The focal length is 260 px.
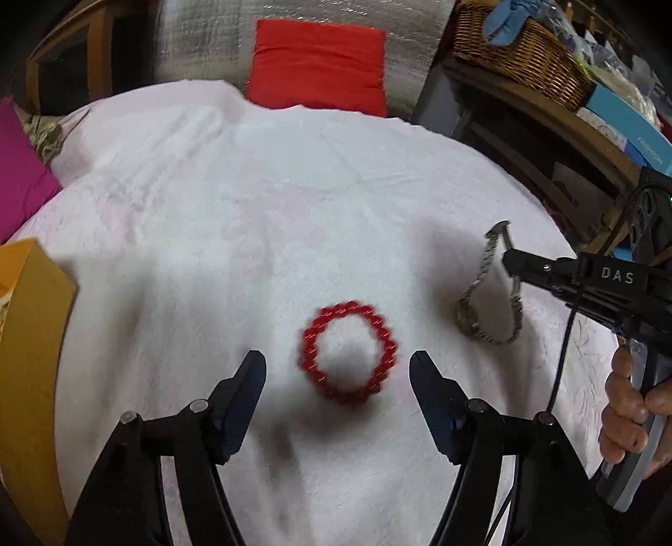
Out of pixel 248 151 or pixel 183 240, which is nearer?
pixel 183 240

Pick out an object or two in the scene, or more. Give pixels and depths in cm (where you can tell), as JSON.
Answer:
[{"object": "white bedspread", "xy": [251, 219], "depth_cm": 20.0}, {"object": "red bead bracelet", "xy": [348, 352]}]

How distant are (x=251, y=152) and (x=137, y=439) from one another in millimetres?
328

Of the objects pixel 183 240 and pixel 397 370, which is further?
pixel 183 240

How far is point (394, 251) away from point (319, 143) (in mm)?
225

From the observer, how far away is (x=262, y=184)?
0.24 metres

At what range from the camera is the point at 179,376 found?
12.5 centimetres

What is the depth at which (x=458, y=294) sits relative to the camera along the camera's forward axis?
0.20 m

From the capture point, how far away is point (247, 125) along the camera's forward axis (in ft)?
1.19

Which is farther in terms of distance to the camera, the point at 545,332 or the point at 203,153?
the point at 203,153

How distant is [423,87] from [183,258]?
1.04 m

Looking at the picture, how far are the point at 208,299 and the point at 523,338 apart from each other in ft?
0.85

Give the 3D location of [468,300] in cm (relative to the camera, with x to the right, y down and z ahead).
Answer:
(11.0, 1.0, 19.3)

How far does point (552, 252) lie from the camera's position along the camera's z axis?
1.019 feet

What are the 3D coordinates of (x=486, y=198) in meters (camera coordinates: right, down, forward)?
(0.239, -0.142, 0.339)

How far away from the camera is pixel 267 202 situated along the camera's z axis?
0.22 meters

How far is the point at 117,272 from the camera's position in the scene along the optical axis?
15.2cm

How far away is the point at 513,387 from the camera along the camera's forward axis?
154mm
